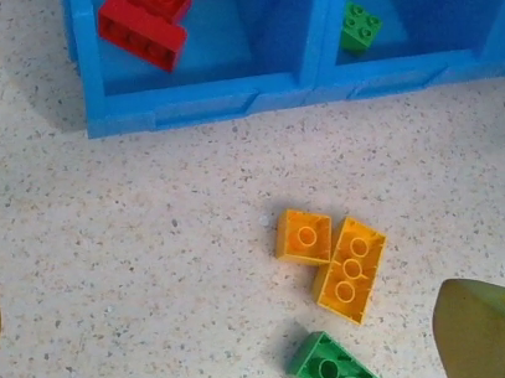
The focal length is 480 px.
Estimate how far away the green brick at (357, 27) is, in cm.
41.3
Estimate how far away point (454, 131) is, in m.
0.404
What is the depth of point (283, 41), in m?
0.338
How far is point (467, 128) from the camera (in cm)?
40.7
